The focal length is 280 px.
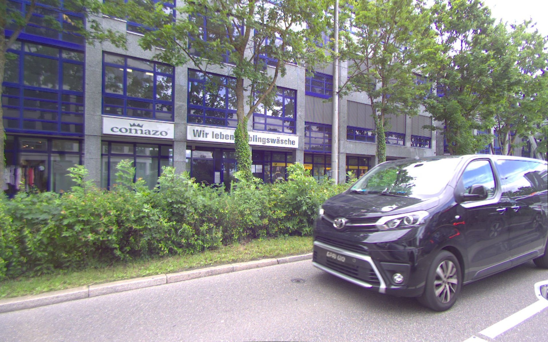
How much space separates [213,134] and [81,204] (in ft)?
36.5

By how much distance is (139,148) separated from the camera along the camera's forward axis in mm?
16099

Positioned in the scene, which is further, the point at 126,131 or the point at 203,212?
the point at 126,131

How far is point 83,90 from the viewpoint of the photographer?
12.3 metres

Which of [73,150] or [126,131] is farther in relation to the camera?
[73,150]

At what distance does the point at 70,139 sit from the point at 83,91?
3696 mm

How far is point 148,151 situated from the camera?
16329 millimetres

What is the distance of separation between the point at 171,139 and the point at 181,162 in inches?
45.9

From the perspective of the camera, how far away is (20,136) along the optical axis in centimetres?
1346

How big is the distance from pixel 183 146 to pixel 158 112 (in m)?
3.81

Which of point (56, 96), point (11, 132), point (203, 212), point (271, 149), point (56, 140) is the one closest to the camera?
point (203, 212)

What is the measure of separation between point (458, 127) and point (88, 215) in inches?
845

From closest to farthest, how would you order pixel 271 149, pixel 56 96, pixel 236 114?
pixel 236 114, pixel 56 96, pixel 271 149

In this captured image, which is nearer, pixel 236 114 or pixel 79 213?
pixel 79 213

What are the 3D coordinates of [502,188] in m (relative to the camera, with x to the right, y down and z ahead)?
(3.05, 0.20, 3.77)

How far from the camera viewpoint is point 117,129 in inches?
501

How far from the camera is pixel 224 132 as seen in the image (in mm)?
15300

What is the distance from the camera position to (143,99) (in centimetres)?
1368

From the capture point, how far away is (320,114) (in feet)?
64.8

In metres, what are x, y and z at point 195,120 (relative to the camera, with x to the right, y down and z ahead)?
(-4.26, -2.66, 14.82)

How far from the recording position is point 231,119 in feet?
52.0

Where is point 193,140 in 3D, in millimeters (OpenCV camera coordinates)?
(-4354, -1665, 14746)

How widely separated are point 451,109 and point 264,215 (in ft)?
56.2
